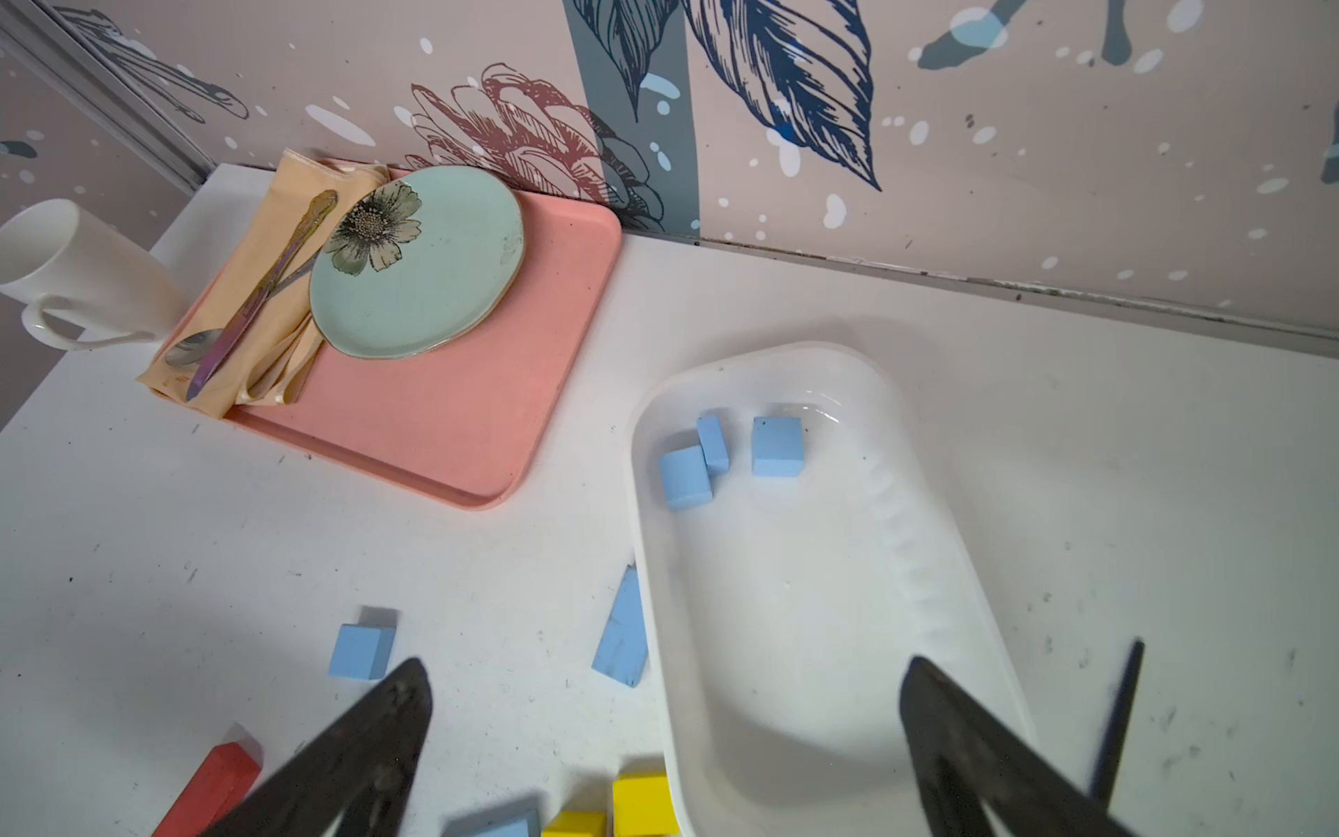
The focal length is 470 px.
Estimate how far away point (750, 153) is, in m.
0.36
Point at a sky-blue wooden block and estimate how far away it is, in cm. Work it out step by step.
Location: (360, 658)
Edge pixels: (334, 647), (389, 655)
Apparent span = √((389 − 334)² + (655 − 647)²) = 56 px
Actual span ≈ 3.5 cm
Distance = focal length × actual span / apparent span = 470 × 3.5 / 56 = 29.4 cm
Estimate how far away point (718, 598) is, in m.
0.30
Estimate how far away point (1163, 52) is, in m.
0.24
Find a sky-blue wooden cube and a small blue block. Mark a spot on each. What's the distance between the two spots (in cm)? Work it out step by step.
Sky-blue wooden cube: at (685, 480), depth ≈ 29.9 cm
Small blue block: at (778, 434), depth ≈ 30.3 cm
Gap in the image plane ≈ 6.6 cm
Depth gap = 30.3 − 29.9 = 0.4 cm
Distance = √(gap in the image plane² + depth gap²) = √(6.6² + 0.4²) = 6.6 cm
